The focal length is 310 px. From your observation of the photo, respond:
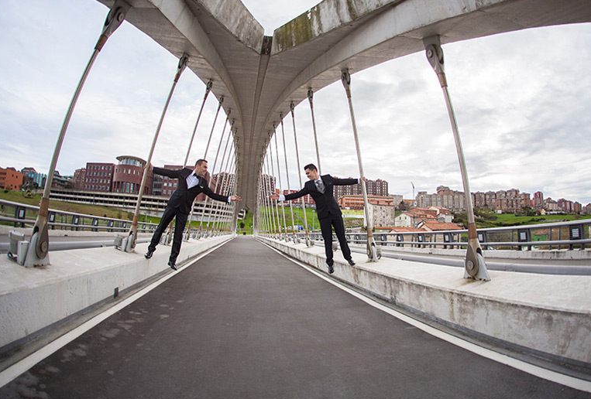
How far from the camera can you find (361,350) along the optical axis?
3.06 metres

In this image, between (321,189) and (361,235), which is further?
(361,235)

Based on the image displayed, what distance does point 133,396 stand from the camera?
216 centimetres

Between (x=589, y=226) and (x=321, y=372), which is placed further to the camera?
(x=589, y=226)

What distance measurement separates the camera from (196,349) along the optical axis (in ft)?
10.0

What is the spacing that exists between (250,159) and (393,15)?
3360 centimetres

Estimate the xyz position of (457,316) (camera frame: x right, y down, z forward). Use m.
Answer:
(1.89, 1.36, 3.56)

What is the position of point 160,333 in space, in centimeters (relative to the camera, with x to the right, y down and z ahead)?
(-144, 144, 353)

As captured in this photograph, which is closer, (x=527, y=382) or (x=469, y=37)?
(x=527, y=382)

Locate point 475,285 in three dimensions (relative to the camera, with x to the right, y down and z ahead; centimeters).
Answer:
(214, 102, 359)

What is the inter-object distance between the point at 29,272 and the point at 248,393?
2.85 metres

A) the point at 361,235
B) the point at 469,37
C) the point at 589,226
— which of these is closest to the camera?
the point at 469,37

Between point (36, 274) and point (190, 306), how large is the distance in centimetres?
191

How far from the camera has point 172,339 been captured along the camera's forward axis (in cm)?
336

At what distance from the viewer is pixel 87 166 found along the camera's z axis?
137ft

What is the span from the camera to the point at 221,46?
11373mm

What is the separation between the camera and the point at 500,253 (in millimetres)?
14070

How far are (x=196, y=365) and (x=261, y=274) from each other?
604 cm

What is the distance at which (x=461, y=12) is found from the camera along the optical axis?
5245 mm

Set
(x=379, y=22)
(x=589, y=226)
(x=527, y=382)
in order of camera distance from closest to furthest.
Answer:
1. (x=527, y=382)
2. (x=379, y=22)
3. (x=589, y=226)

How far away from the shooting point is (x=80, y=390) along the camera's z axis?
87.1 inches

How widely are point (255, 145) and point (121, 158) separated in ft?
61.4

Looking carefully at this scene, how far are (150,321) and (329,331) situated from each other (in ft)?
7.19
